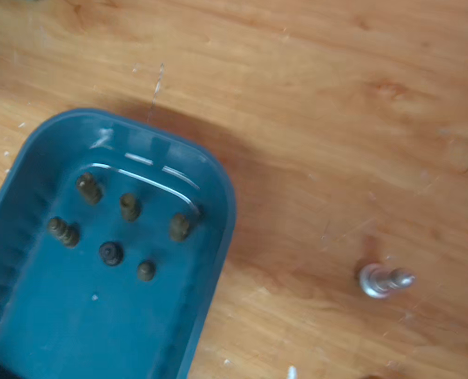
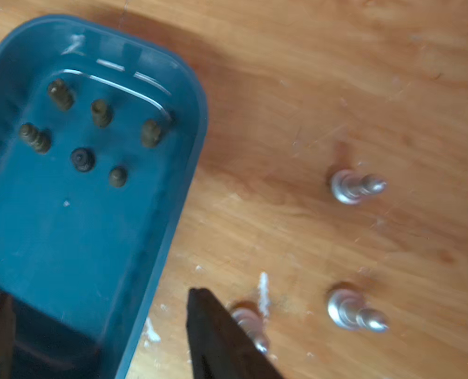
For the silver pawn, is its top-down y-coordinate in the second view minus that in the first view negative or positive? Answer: Negative.
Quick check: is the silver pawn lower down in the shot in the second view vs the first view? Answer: No.
